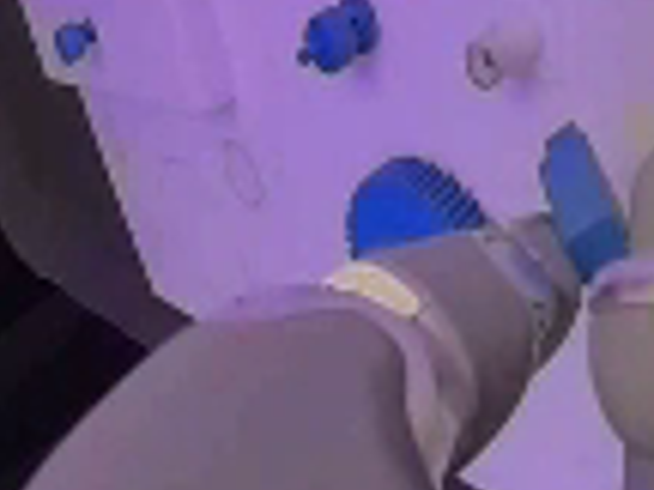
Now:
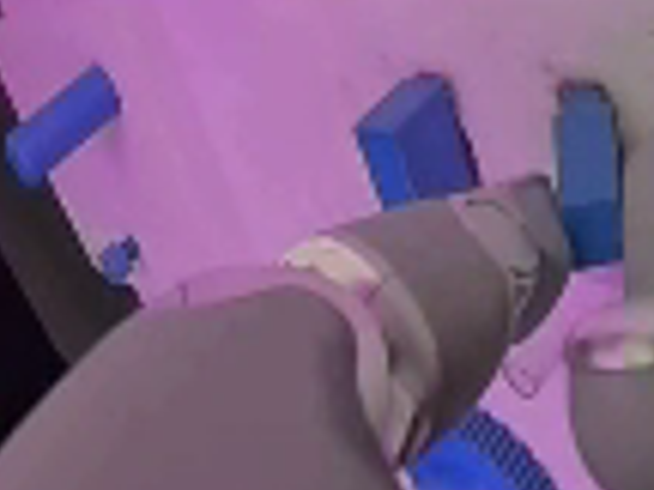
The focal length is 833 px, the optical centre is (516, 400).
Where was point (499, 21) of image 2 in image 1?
out of view
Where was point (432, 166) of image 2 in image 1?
out of view
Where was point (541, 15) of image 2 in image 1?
out of view
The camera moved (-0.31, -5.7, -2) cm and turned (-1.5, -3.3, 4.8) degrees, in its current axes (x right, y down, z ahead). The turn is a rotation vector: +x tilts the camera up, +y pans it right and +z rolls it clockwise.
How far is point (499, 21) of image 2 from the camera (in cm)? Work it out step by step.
In image 1: out of view, so can't triangulate
Depth by eye ≈ 14.7 cm
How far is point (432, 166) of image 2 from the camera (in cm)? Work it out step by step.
In image 1: out of view, so can't triangulate
Depth by eye ≈ 15.9 cm
